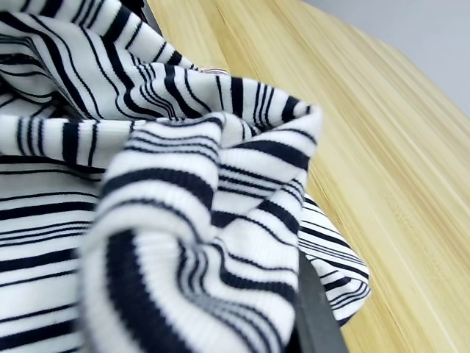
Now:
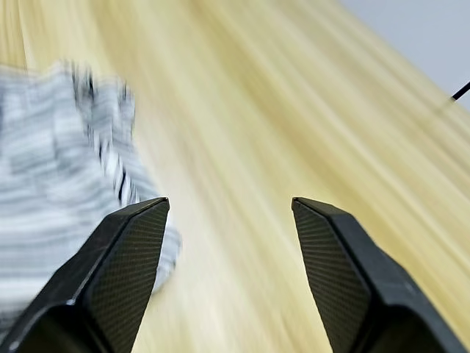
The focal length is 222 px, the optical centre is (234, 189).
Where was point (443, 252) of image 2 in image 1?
out of view
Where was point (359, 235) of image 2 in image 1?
on the gripper
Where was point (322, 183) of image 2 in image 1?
[463, 277]
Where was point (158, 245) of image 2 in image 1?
on the gripper
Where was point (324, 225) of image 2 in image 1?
on the gripper
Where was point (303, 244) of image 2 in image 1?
on the gripper
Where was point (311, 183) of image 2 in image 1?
[454, 277]
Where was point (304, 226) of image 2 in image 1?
on the gripper
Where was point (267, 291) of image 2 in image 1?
out of view
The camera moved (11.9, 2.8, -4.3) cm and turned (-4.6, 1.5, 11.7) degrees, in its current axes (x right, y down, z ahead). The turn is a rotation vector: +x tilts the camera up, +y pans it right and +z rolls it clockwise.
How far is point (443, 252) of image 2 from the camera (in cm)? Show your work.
In image 1: out of view, so can't triangulate
Estimated depth ≈ 25.8 cm
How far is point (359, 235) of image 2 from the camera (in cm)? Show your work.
In image 1: it moves with the camera, so can't triangulate
Estimated depth ≈ 6.2 cm
